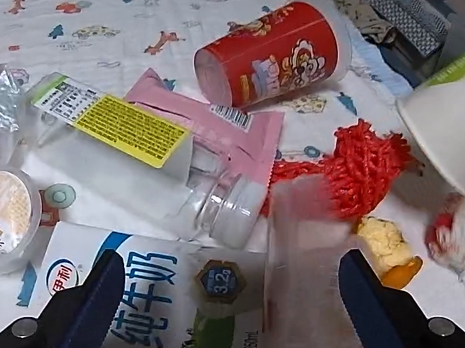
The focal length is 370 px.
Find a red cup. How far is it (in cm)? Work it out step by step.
Pixel: (300, 44)
Edges: (261, 17), (284, 94)
Span in the image = √((284 - 261)² + (94 - 17)²) = 80 px
Physical span ≈ 6.6 cm
Distance from the camera = focal length × physical span / span in the image = 370 × 6.6 / 80 = 30.5 cm
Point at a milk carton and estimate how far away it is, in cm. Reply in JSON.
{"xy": [187, 321], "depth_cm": 14.8}
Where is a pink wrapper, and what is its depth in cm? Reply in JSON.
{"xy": [240, 138], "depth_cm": 24.5}
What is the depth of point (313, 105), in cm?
32.8
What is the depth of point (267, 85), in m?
0.280
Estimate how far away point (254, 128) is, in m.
0.255
